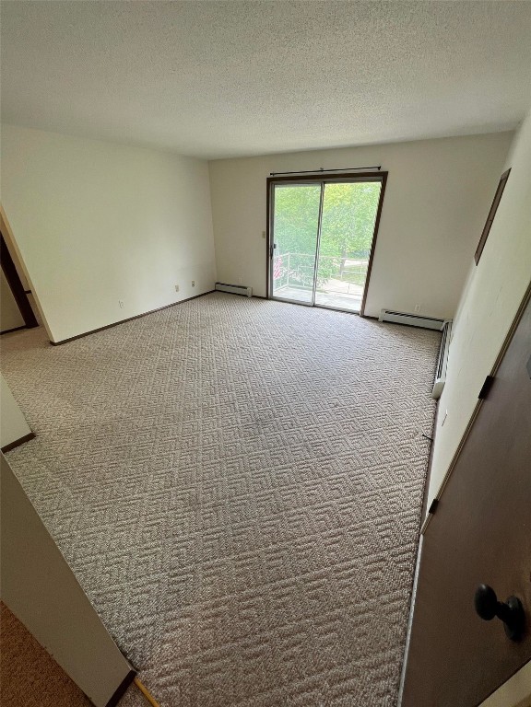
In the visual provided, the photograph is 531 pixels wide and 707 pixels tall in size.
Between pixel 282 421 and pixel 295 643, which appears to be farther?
pixel 282 421

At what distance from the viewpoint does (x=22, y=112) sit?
2164mm

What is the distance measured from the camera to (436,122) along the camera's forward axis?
2.39 m

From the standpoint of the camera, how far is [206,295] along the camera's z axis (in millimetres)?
5188

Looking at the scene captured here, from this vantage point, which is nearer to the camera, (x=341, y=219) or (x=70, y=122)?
(x=70, y=122)

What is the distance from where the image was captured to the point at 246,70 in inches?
57.7

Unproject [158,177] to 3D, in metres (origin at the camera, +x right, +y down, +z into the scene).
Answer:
(-1.55, -2.55, 3.86)

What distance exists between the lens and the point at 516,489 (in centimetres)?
50

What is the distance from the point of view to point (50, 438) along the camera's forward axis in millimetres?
1959

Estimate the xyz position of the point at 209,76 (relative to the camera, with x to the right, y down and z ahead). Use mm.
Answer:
(-322, -1598, 1540)

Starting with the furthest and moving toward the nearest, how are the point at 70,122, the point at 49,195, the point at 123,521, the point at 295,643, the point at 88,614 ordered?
the point at 49,195
the point at 70,122
the point at 123,521
the point at 295,643
the point at 88,614

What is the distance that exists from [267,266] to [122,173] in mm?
2377

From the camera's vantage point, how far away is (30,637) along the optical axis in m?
1.02

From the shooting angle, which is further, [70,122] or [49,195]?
[49,195]

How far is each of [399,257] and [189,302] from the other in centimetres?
342

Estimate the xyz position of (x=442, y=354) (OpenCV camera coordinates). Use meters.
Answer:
(1.84, 0.01, 2.77)

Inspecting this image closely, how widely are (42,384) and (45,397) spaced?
0.27 meters

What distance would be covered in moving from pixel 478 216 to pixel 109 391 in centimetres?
438

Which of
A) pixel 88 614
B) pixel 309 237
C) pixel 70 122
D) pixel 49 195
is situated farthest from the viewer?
pixel 309 237

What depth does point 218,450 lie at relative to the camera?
1.89m

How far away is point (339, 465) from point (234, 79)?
2.47m

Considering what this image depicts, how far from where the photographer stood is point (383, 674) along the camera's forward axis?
0.97 m

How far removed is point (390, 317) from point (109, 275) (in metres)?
3.97
